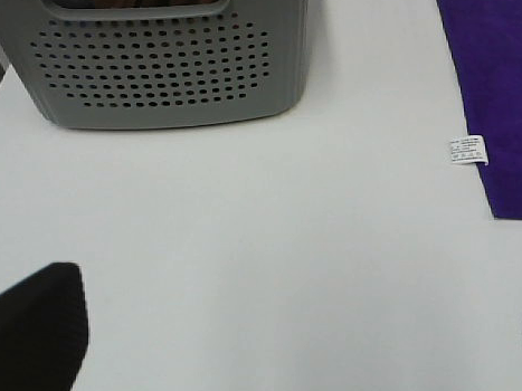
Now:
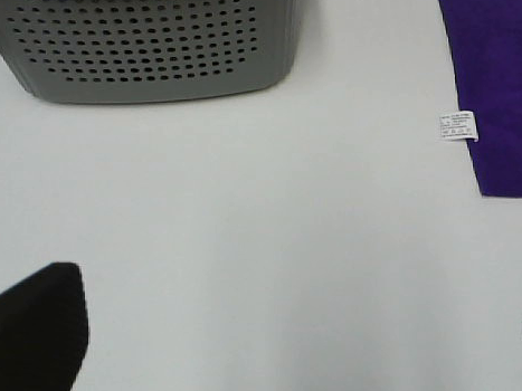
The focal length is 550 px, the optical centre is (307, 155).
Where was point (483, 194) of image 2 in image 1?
[495, 216]
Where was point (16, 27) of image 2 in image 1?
[38, 52]
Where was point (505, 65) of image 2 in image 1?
[513, 92]
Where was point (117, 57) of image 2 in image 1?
[134, 82]
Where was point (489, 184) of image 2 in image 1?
[500, 206]
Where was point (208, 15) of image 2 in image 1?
[222, 39]
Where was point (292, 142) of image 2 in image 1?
[303, 165]
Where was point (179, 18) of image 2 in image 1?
[194, 43]
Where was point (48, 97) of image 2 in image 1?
[66, 124]
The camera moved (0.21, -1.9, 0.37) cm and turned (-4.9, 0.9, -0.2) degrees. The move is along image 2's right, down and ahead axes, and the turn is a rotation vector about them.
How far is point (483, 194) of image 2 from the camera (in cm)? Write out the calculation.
In image 1: (495, 216)
Lens distortion: small
Corrected for the turn = (495, 216) rotated by (4.9, -0.9, 0.2) degrees = (484, 169)
Parallax in y = 169 − 194 = -25 px
Pixels from centre = 169 − 155 = 14 px
Depth = (focal length × move down − pixels from centre × move ahead) / parallax = (550 × (-1.9) − 14 × 0.37) / (-25) = (-1045 − 5.18) / (-25) = -1050.18 / (-25) = 42.0 cm
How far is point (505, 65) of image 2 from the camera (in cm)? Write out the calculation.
In image 1: (513, 92)
Lens distortion: small
Corrected for the turn = (513, 92) rotated by (4.9, -0.9, 0.2) degrees = (506, 45)
Parallax in y = 45 − 65 = -20 px
Pixels from centre = 45 − 155 = -110 px
Depth = (focal length × move down − pixels from centre × move ahead) / parallax = (550 × (-1.9) − (-110) × 0.37) / (-20) = (-1045 − (-40.7)) / (-20) = -1004.3 / (-20) = 50.2 cm
